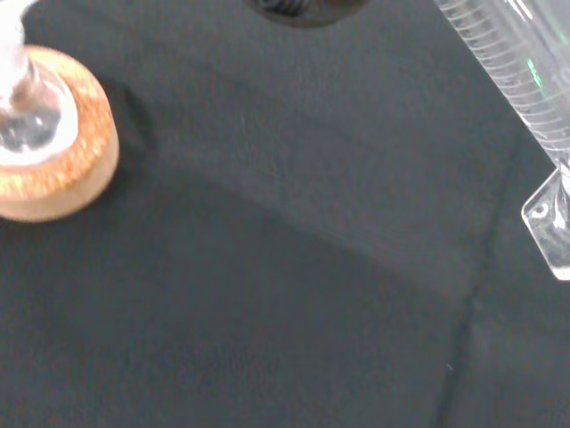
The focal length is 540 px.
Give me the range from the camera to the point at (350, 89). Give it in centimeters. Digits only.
40.0
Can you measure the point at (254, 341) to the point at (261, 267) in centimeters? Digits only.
4.7
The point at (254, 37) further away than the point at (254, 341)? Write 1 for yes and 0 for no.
1
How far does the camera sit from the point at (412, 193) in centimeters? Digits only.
38.4
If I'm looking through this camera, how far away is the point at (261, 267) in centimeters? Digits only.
35.0
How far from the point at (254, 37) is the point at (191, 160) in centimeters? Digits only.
10.7
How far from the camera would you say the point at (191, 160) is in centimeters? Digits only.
36.2
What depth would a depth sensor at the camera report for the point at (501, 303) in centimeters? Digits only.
37.1
